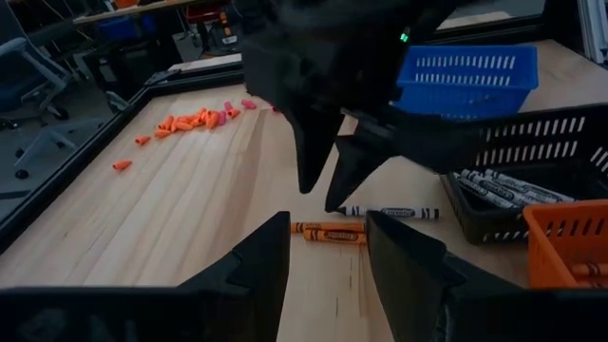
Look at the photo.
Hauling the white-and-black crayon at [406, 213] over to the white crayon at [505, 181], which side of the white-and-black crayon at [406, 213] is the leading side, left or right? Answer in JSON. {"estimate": "right"}
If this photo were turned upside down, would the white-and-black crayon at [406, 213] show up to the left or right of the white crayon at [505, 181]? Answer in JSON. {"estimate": "right"}
